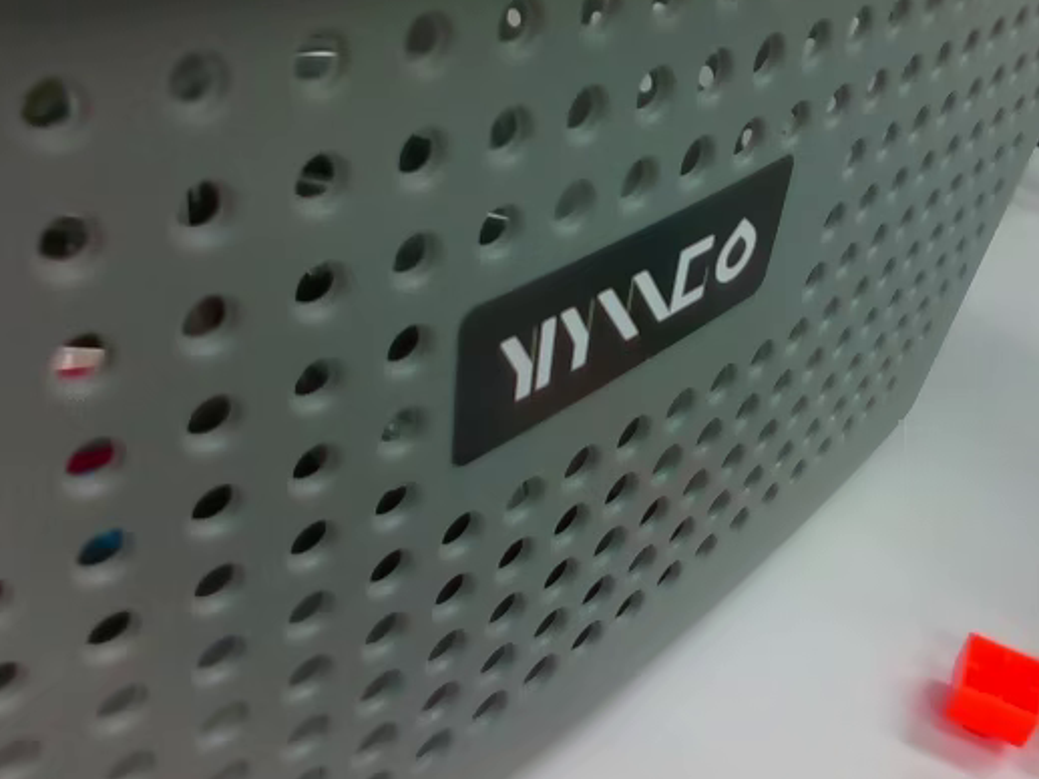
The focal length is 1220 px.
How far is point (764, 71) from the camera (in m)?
0.14
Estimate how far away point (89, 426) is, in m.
0.10
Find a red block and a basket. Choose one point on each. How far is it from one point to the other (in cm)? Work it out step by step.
Red block: at (995, 699), depth ≈ 23.1 cm
Basket: at (477, 266), depth ≈ 12.0 cm
Offset in the image plane ≈ 10.9 cm
Depth offset = 23.1 − 12.0 = 11.1 cm
Total distance = √(offset in the image plane² + depth offset²) = √(10.9² + 11.1²) = 15.6 cm
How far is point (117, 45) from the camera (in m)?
0.08
